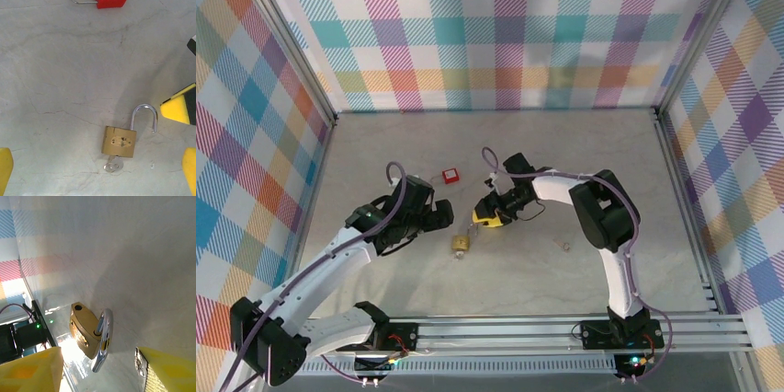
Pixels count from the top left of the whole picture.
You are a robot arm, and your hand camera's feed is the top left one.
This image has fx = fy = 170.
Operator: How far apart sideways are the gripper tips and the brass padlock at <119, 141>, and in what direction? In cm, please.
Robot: Should be 3.3 cm right.
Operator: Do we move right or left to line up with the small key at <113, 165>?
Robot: It's right for the small key at <113, 165>.
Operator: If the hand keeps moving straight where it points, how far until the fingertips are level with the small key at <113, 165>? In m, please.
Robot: Roughly 0.109 m.
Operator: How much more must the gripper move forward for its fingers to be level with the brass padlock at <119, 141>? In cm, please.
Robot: The brass padlock at <119, 141> is 11.6 cm ahead.
